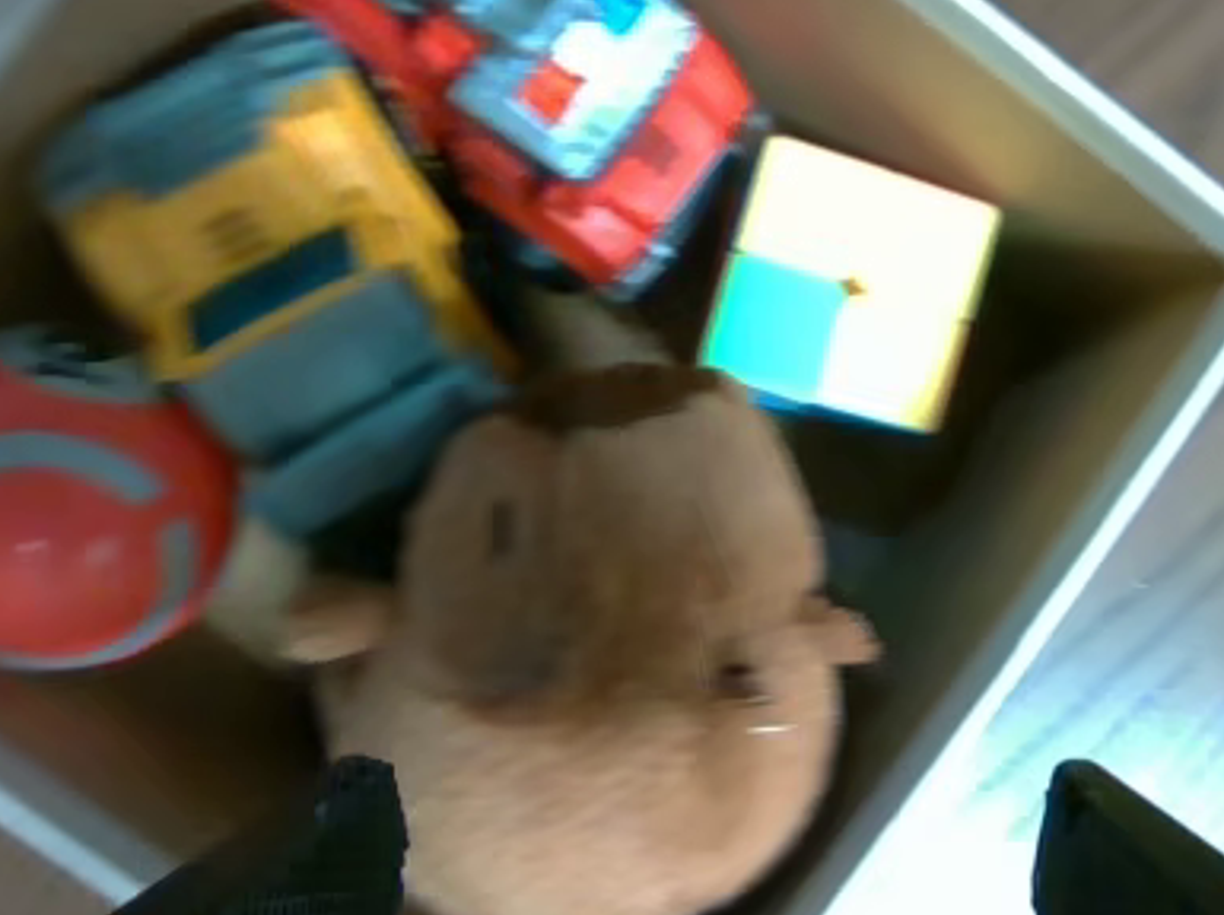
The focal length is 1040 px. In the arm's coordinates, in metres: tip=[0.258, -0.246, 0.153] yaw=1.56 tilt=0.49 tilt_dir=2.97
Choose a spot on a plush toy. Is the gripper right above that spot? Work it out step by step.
Plush toy: at (586, 691)
Spot straight below the gripper: (659, 678)
Error right in the picture ≈ -0.012 m
Error up in the picture ≈ -0.002 m
Picture right, in the arm's axes = (cos(yaw), sin(yaw)) = (cos(1.56), sin(1.56)) = (0.011, 1.000)
Picture up, in the arm's axes = (-sin(yaw), cos(yaw)) = (-1.000, 0.011)
Move = error right × picture right + error up × picture up = -0.012 × (0.011, 1.000) + (-0.002) × (-1.000, 0.011) = (0.002, -0.012) m
Goal = tip + move = (0.258, -0.246) + (0.002, -0.012) = (0.260, -0.258) m
Distance to move = √(0.002² + (-0.012)²) = 0.012 m
Lined up (within 0.02 m)? 0.012 < 0.02, so yes
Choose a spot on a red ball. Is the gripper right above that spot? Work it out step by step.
Red ball: at (42, 484)
Spot straight below the gripper: (659, 678)
Error right in the picture ≈ -0.097 m
Error up in the picture ≈ 0.029 m
Picture right, in the arm's axes = (cos(yaw), sin(yaw)) = (cos(1.56), sin(1.56)) = (0.011, 1.000)
Picture up, in the arm's axes = (-sin(yaw), cos(yaw)) = (-1.000, 0.011)
Move = error right × picture right + error up × picture up = -0.097 × (0.011, 1.000) + 0.029 × (-1.000, 0.011) = (-0.030, -0.097) m
Goal = tip + move = (0.258, -0.246) + (-0.030, -0.097) = (0.228, -0.343) m
Distance to move = √((-0.030)² + (-0.097)²) = 0.102 m
Lined up (within 0.02 m)? 0.102 ≥ 0.02, so no
